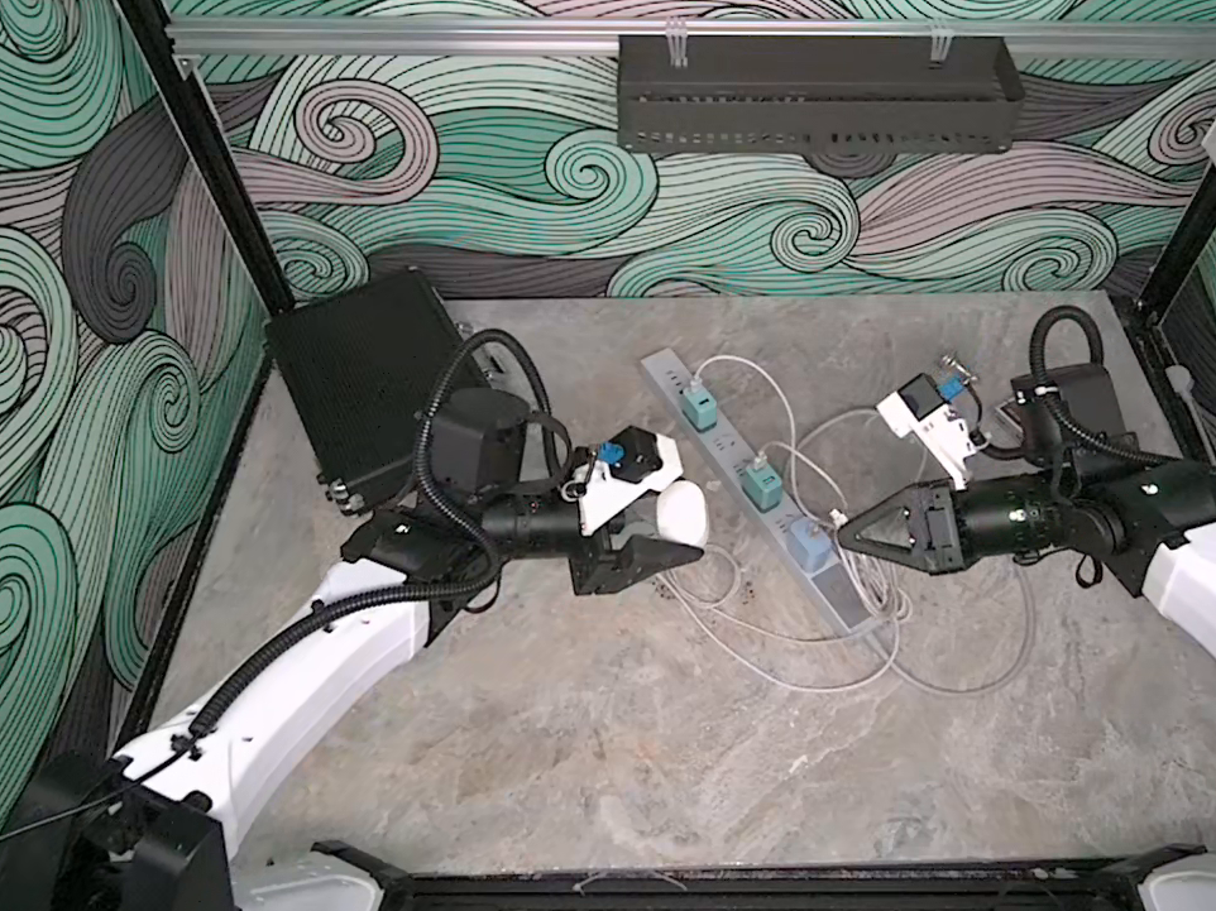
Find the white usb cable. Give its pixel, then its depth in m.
(898, 632), 0.930 m
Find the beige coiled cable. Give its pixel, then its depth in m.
(880, 687), 0.899 m
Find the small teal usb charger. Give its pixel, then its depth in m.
(702, 412), 1.035 m
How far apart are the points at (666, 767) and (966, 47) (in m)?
0.77
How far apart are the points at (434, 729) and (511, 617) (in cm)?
13.0
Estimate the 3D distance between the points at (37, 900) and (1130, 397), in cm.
115.1
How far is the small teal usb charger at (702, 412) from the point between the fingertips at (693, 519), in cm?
28.8
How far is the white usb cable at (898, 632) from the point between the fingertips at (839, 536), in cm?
25.1
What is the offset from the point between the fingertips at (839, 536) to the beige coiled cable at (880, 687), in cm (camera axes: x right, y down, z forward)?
6.8, 17.7, 16.3
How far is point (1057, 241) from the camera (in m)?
1.21
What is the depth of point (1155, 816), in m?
0.82
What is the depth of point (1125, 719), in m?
0.88
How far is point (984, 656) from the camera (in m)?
0.92
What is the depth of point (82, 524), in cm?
86.9
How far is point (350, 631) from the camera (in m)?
0.53
